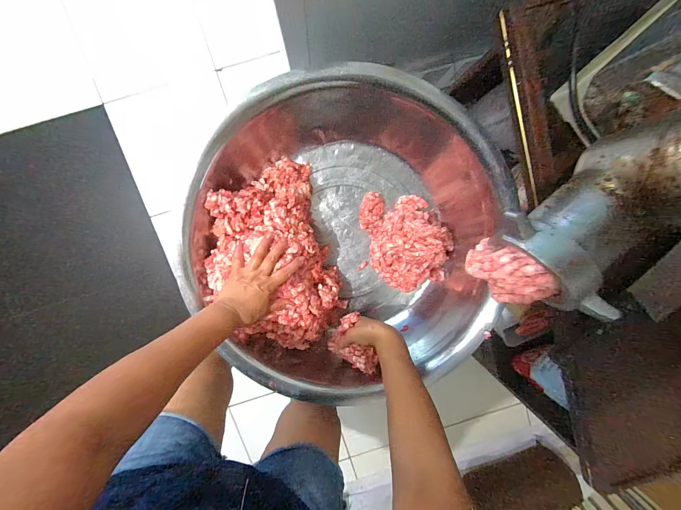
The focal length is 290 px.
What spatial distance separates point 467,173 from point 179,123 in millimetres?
974

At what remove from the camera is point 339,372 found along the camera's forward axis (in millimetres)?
679

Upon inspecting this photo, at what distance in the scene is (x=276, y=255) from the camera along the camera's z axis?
0.53m

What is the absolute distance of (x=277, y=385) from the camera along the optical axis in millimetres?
570

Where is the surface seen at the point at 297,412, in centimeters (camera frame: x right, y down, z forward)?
(-9.7, 35.5, 65.9)

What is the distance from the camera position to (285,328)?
0.56 m

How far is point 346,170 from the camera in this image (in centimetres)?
63.8

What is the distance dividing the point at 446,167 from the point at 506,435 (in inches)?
51.96

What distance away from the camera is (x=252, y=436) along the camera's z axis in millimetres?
1174

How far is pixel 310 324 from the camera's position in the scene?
56.7 cm

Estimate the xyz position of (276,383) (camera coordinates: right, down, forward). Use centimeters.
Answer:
(-12.5, 25.0, 56.8)

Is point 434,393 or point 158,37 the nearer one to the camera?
point 158,37

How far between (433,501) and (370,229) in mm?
467

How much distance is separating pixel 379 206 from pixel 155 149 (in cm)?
88.2

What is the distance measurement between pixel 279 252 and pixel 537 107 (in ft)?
1.44

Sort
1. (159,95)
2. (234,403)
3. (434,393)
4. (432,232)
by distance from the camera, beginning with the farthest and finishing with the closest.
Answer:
(434,393), (234,403), (159,95), (432,232)

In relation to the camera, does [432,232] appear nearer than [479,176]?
Yes

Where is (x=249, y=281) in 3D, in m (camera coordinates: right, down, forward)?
(-0.158, 0.046, 0.505)

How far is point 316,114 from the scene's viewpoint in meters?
0.60

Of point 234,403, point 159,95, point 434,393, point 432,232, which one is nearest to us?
point 432,232

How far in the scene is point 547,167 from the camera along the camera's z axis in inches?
15.08

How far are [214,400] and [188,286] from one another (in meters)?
0.24

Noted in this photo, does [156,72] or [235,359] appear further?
[156,72]
